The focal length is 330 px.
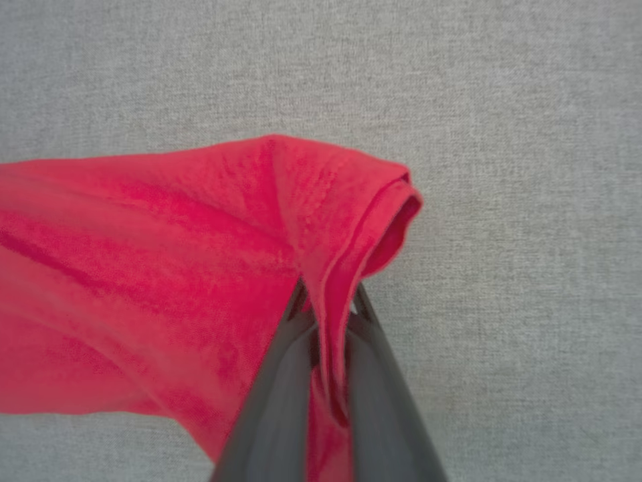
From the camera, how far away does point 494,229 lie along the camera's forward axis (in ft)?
0.457

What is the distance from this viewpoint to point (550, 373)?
137 mm

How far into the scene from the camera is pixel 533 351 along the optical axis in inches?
5.41

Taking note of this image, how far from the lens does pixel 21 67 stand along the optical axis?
0.539ft

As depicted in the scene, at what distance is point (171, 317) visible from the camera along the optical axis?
14.4cm

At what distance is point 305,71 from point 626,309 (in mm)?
170

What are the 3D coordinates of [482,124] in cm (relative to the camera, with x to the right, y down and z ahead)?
(6.9, -5.0, 14.1)

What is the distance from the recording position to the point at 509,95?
0.461ft

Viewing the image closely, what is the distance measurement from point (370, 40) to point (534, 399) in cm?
17.1

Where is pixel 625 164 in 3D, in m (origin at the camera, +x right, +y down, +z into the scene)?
(0.128, -0.032, 0.136)

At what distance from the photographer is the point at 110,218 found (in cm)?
14.3

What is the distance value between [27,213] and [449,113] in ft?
0.643

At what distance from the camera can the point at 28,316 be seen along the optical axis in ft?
0.499

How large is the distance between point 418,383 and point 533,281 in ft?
0.212

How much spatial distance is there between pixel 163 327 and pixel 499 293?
14.5cm

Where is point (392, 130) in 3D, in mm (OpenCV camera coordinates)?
(31, -48, 143)

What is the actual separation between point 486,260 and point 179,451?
0.549 ft

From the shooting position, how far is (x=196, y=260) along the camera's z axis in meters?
0.142
